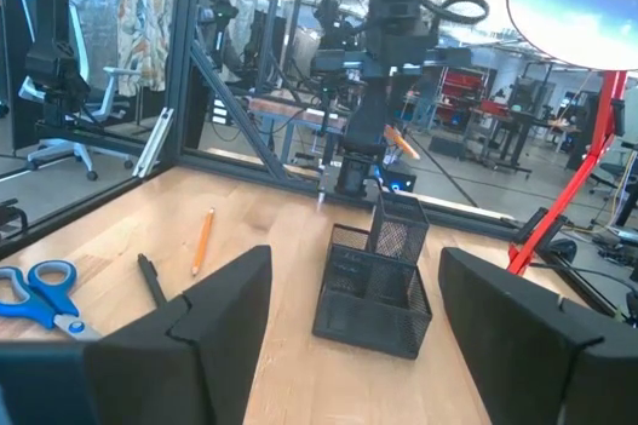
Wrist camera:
find the forward offset of the black pen from the fingertips along the gripper's pointing direction Looks like 28.3 centimeters.
how far ahead of the gripper tips is the blue-handled scissors along its axis That'd be 19.3 centimeters.
For alignment with the blue-handled scissors, how should the TCP move across and up or down in its own frame? Adjust 24.8 centimeters left and 14.8 centimeters down.
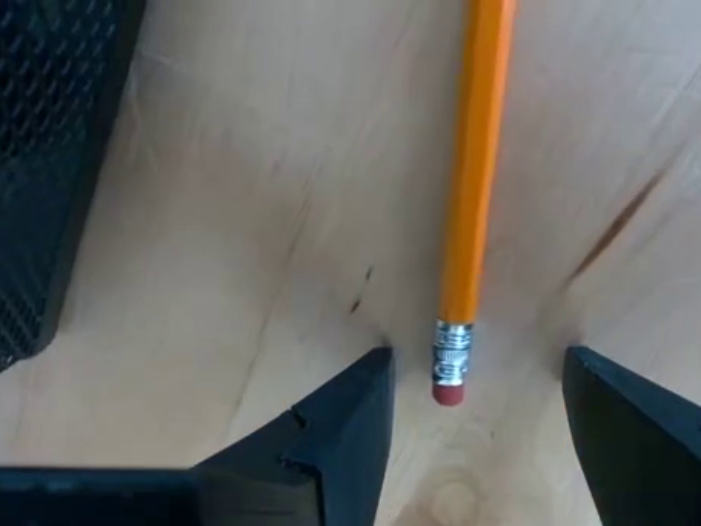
For alignment with the orange pencil seen at 454,346, how should the TCP move across and up or down in its own frame? Adjust 0.3 centimeters left and 0.9 centimeters up.
